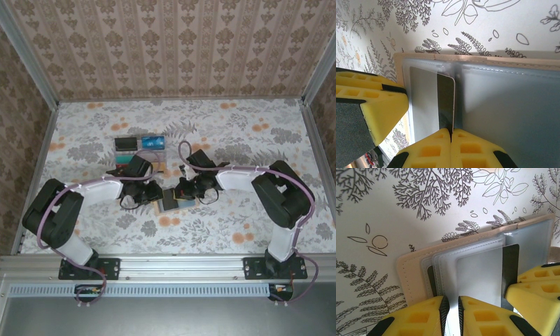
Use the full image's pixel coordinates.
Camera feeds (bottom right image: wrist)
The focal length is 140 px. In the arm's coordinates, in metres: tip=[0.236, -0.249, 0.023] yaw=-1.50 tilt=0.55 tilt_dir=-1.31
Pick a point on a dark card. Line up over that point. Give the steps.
Dark card: at (510, 268)
Where the gripper would land: (450, 300)
Error right in the picture ≈ 0.053 m
Error up in the picture ≈ 0.013 m
Picture right, in the arm's axes = (cos(yaw), sin(yaw)) = (cos(-1.50), sin(-1.50)) = (0.071, -0.997)
Picture up, in the arm's axes = (-sin(yaw), cos(yaw)) = (0.997, 0.071)
Move = error right * picture right + error up * picture up = 0.053 * (0.071, -0.997) + 0.013 * (0.997, 0.071) = (0.017, -0.052) m
Target = tip + move = (0.236, -0.249) + (0.017, -0.052) = (0.253, -0.301) m
Distance to move = sqrt(0.017^2 + (-0.052)^2) = 0.055 m
Lined up before moving (within 0.02 m)? 0.055 >= 0.02, so no
